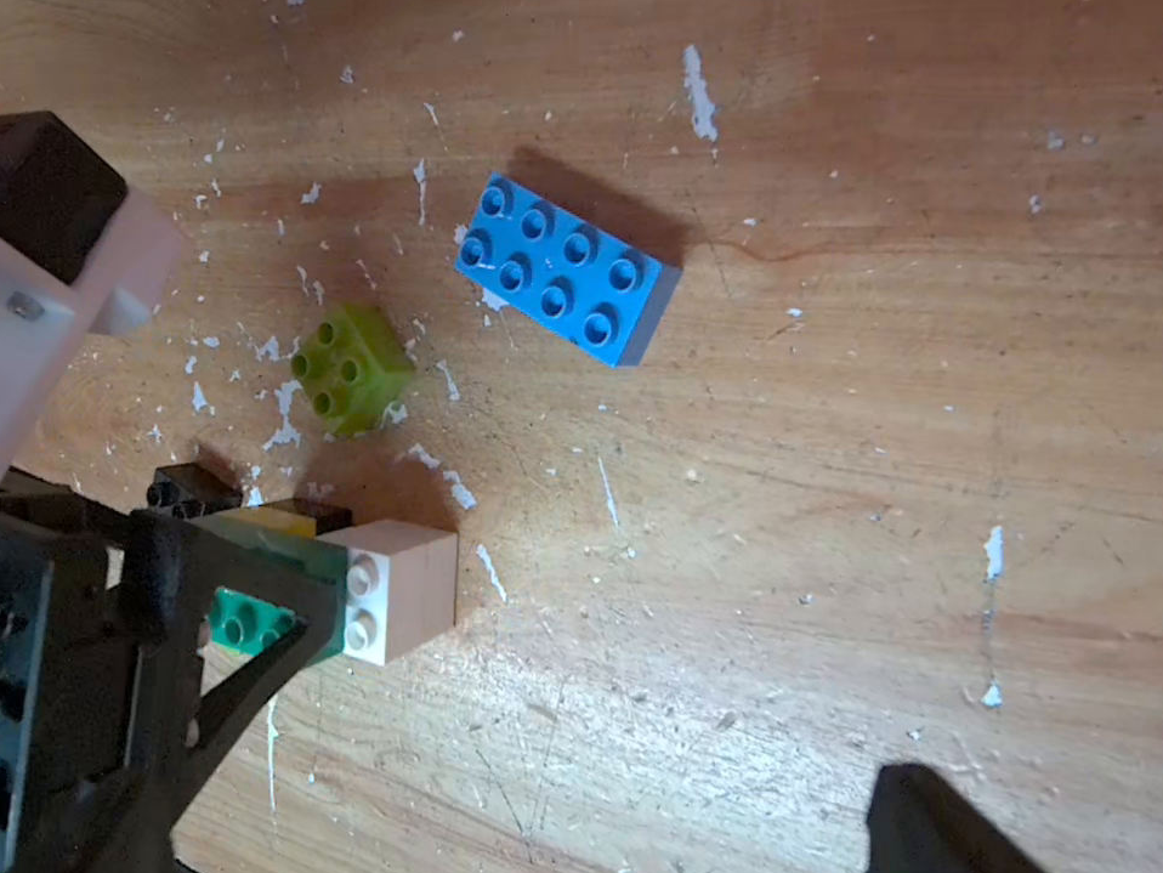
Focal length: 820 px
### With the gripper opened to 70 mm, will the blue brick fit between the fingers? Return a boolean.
True

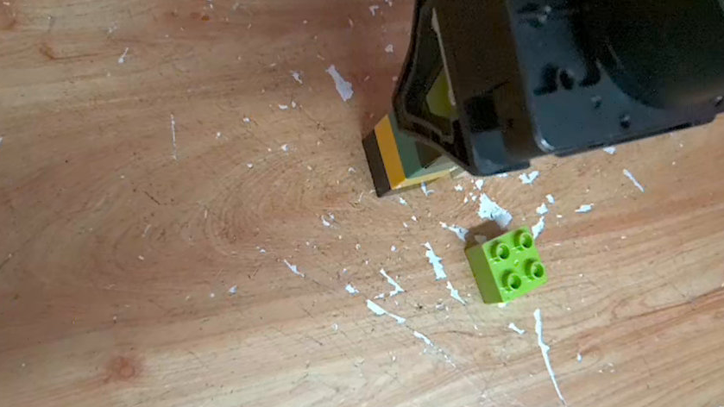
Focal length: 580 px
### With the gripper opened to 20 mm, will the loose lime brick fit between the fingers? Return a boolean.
False

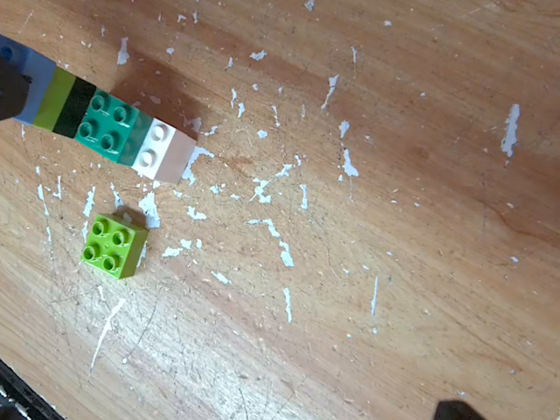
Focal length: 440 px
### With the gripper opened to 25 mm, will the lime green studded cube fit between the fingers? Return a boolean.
False

